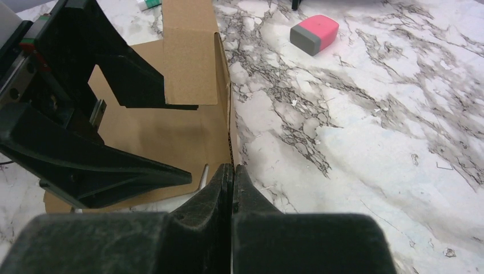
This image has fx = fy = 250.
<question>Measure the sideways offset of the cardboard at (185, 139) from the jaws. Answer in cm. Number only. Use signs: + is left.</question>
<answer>5.6</answer>
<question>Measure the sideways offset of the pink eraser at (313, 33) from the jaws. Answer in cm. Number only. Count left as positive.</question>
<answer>-9.1</answer>
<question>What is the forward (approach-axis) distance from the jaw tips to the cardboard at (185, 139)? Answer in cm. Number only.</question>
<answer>8.7</answer>
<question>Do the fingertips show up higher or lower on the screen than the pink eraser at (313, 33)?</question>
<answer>lower</answer>
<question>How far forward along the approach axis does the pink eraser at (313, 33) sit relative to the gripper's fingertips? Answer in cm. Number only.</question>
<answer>20.8</answer>
